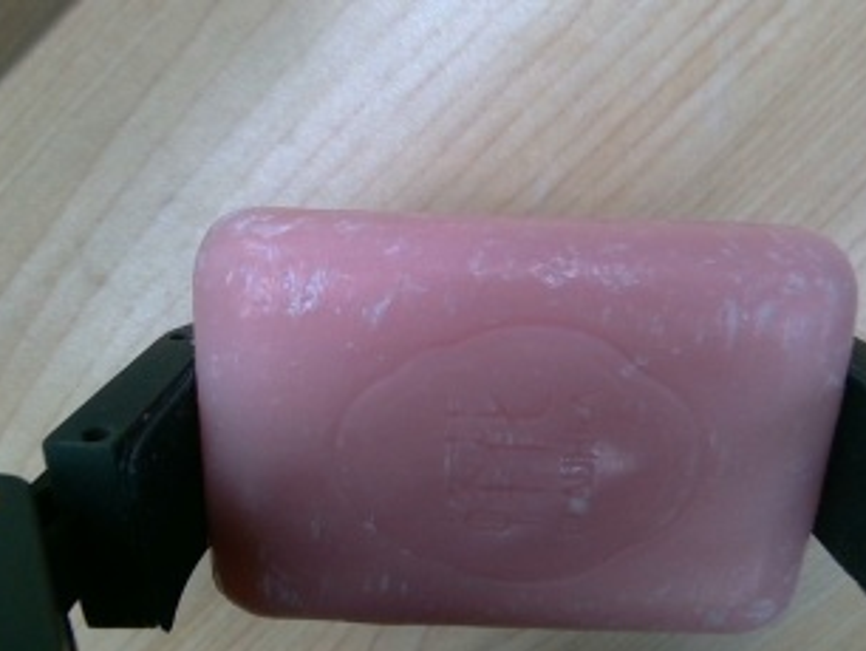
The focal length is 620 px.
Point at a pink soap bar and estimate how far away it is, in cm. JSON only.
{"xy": [519, 403], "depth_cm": 7.1}
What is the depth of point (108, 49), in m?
0.117
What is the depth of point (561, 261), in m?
0.068
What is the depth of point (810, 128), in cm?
11.6
